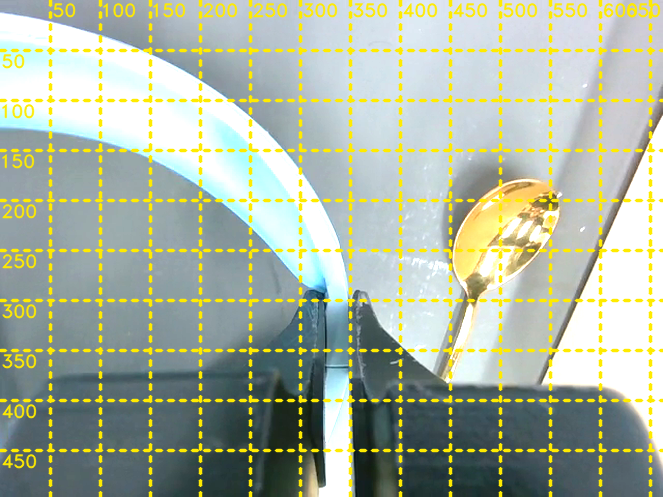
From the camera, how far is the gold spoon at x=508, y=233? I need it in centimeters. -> The range from the camera to the gold spoon at x=508, y=233 is 15.5 cm.
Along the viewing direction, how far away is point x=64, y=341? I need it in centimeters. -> The z-distance from the camera to point x=64, y=341 is 17.2 cm.
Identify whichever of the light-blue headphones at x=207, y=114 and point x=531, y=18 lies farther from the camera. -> Of the light-blue headphones at x=207, y=114 and point x=531, y=18, the more remote from the camera is point x=531, y=18.
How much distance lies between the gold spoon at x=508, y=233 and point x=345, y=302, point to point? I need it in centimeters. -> The gold spoon at x=508, y=233 and point x=345, y=302 are 7.3 cm apart.
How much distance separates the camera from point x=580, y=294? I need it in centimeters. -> Point x=580, y=294 is at a depth of 19.3 cm.
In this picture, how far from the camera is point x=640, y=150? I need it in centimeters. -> Point x=640, y=150 appears at a camera distance of 17.0 cm.
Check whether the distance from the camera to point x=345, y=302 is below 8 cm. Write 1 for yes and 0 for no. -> 0
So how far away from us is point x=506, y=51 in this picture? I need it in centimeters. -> Along the camera's viewing axis, point x=506, y=51 is 15.7 cm out.
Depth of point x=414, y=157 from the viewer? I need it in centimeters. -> The z-distance from the camera to point x=414, y=157 is 16.6 cm.
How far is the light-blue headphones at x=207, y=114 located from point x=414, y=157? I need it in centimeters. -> The light-blue headphones at x=207, y=114 and point x=414, y=157 are 8.3 cm apart.
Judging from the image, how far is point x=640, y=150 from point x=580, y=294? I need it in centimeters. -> Taking depth into account, point x=640, y=150 and point x=580, y=294 are 6.9 cm apart.
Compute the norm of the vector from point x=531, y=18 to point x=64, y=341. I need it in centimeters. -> Point x=64, y=341 lies at a distance from point x=531, y=18 of about 23.2 cm.
